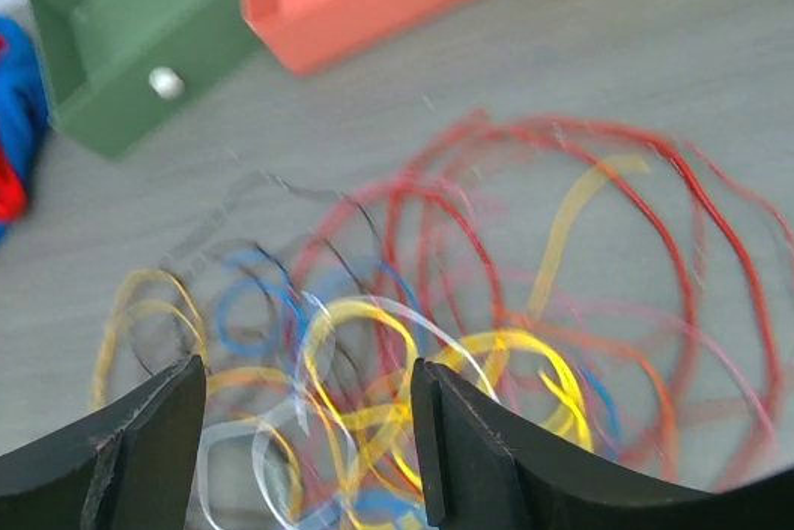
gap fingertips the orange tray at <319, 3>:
31.4 cm
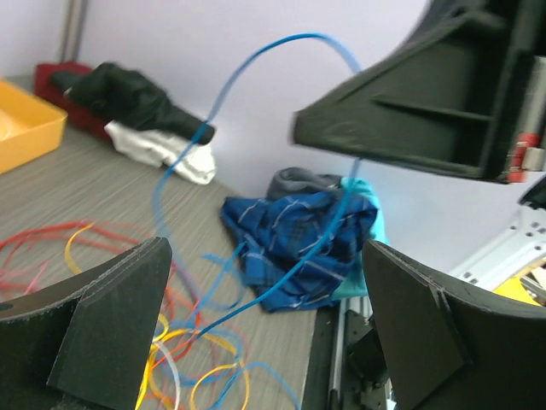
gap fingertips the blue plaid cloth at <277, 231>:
42.0 cm
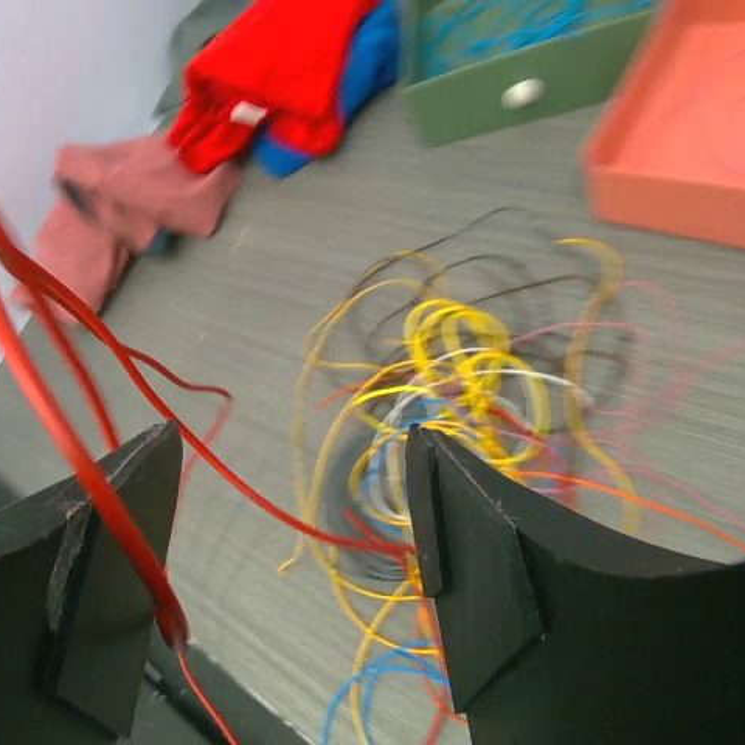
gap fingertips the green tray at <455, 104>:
43.9 cm
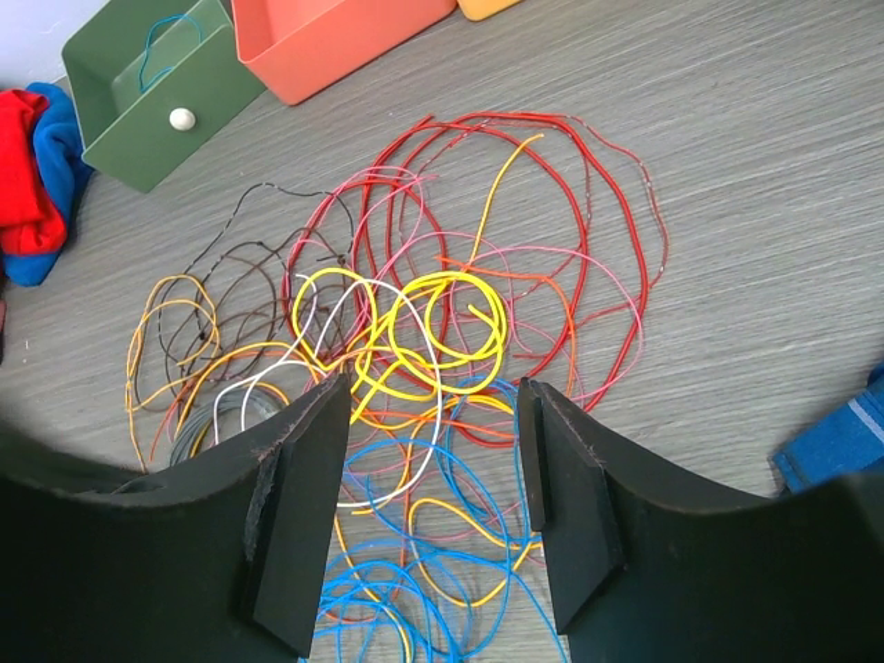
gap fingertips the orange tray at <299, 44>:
39.3 cm
